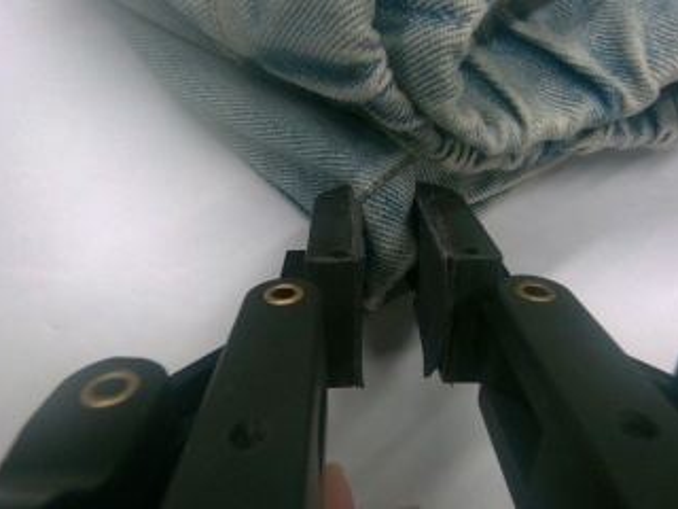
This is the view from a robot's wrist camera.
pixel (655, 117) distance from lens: 10.2 centimeters
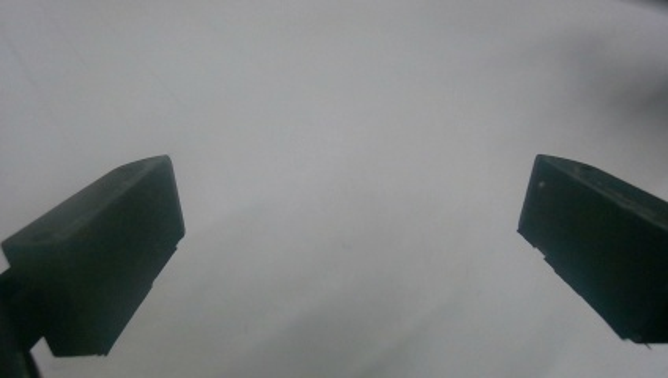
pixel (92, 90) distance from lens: 19.3 centimeters
